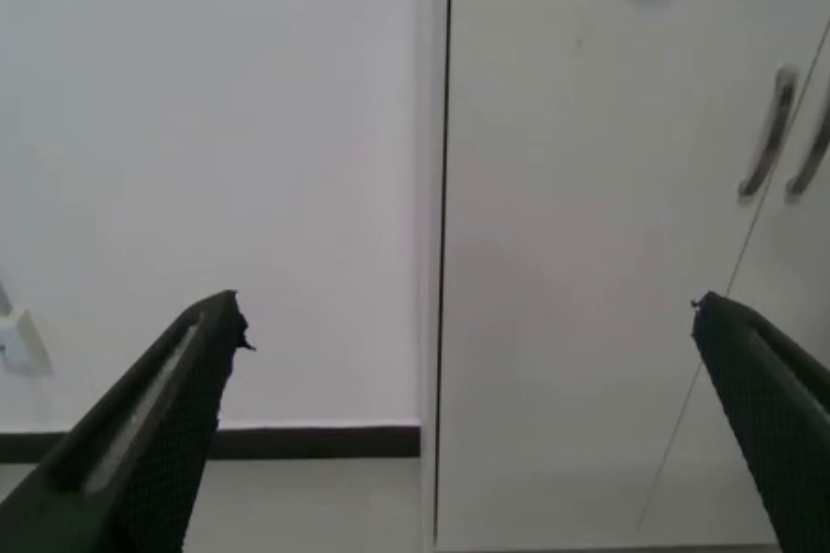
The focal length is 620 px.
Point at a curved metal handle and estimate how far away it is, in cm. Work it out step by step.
Position in the image: (787, 73)
Endpoints: (749, 197), (793, 66)
Span in pixels = √((793 - 749)² + (197 - 66)²) = 138 px
Physical span ≈ 7.9 cm
Distance from the camera = focal length · physical span / span in pixels = 620 · 7.9 / 138 = 35.5 cm
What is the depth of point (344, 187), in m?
0.63
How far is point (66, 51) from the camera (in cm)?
54.2
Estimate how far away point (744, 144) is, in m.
0.38
